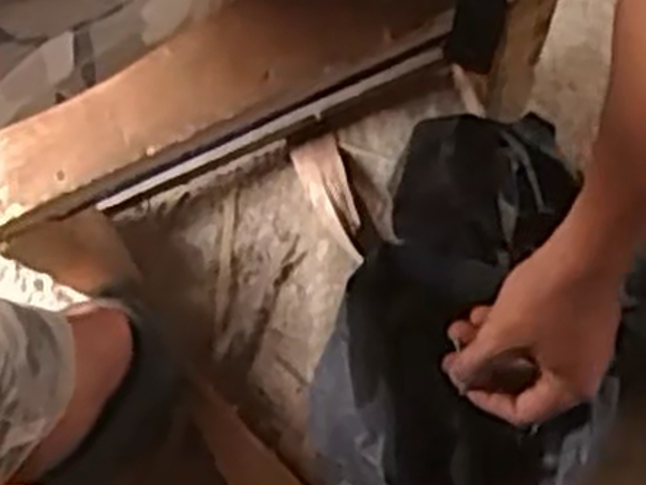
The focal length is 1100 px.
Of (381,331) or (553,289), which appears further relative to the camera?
(381,331)

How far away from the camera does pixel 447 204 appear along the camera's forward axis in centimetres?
67.0

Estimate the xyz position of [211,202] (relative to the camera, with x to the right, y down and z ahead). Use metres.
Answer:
(-0.078, -0.028, 0.767)

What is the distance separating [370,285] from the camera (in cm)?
65.3

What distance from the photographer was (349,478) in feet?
2.072

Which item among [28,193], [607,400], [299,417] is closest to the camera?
[28,193]

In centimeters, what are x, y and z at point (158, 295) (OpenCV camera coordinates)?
(-11.2, 3.6, 75.1)

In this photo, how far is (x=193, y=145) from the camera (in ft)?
1.805

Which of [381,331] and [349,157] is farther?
[349,157]

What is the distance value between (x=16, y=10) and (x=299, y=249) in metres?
0.408

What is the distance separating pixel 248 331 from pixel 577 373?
24.2 centimetres

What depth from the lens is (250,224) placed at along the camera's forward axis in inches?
29.97

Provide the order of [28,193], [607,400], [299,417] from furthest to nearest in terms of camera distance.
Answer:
[299,417] → [607,400] → [28,193]

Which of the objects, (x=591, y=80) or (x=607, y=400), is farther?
(x=591, y=80)

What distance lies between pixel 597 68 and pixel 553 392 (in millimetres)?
253

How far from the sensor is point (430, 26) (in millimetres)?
542

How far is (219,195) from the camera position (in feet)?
2.520

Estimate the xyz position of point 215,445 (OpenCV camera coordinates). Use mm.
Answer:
(-69, 130, 703)

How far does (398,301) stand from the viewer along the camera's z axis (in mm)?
656

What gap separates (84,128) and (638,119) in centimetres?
26.4

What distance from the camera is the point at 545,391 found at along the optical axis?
61.0 centimetres

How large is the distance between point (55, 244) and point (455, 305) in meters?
0.236

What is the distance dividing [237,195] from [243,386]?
134 mm
